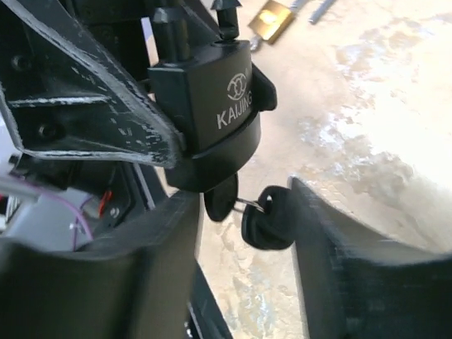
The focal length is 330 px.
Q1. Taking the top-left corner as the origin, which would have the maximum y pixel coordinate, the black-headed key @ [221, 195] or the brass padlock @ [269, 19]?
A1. the black-headed key

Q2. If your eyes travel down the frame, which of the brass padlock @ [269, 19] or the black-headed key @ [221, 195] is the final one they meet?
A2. the black-headed key

